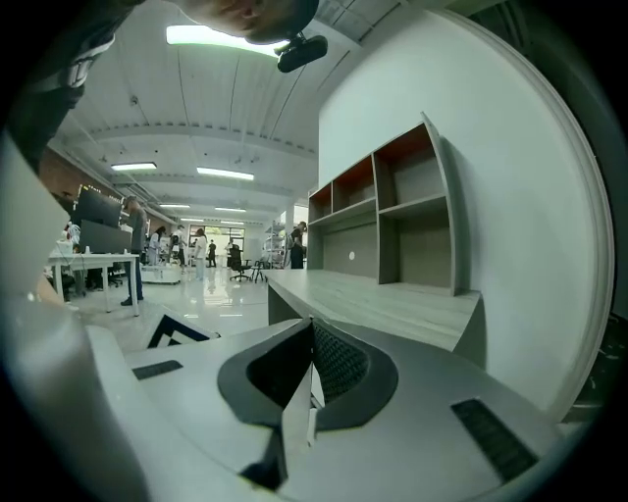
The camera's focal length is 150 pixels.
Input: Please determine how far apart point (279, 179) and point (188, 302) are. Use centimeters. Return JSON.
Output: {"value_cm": 335.5}
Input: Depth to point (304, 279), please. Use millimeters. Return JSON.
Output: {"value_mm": 598}
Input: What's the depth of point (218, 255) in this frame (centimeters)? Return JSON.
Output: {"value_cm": 410.0}
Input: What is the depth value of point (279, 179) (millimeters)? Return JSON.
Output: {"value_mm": 3621}
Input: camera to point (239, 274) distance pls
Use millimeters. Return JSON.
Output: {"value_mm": 4433}
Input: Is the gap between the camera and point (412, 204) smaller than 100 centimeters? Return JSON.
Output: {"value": true}
